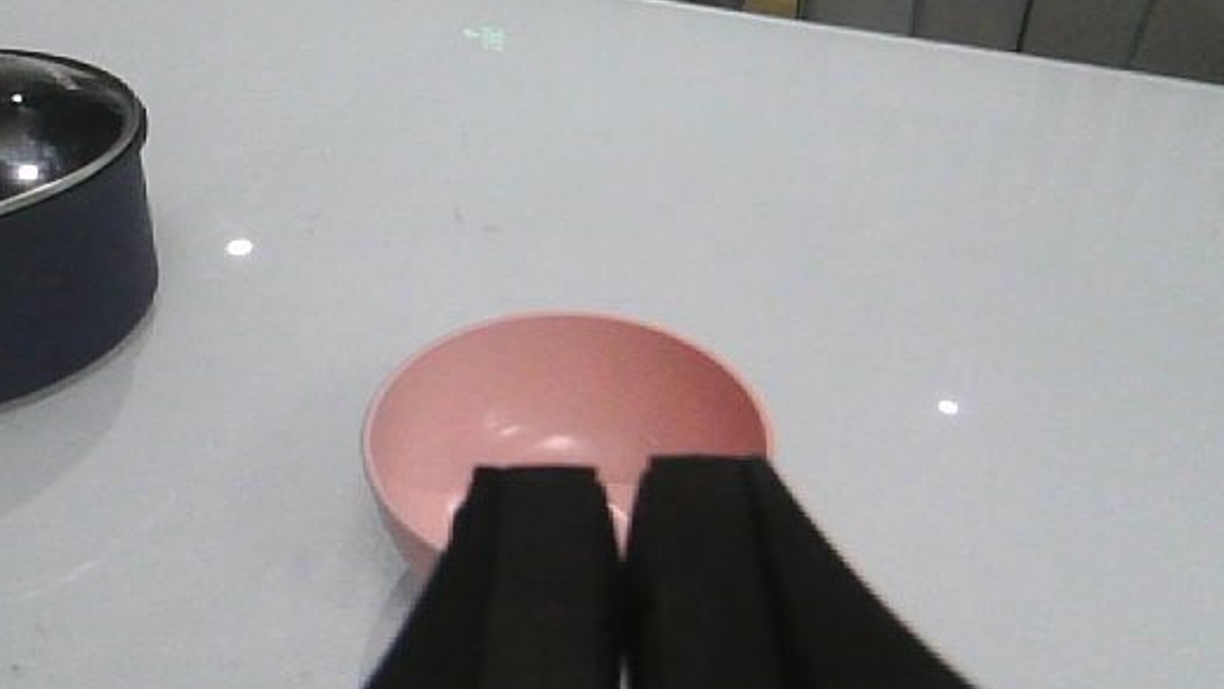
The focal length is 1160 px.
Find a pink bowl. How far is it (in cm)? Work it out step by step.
Pixel: (593, 390)
Opposite edges: (365, 463), (750, 393)
Size in pixels = sqrt((750 - 365)^2 + (463 - 393)^2) = 391 px
Actual size ≈ 13.5 cm
Distance = focal length * actual size / size in pixels = 1160 * 13.5 / 391 = 40.1 cm
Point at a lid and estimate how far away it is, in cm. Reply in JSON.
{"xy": [22, 123], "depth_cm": 48.8}
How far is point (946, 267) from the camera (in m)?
0.598
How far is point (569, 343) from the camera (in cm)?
44.0
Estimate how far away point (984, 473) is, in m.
0.463
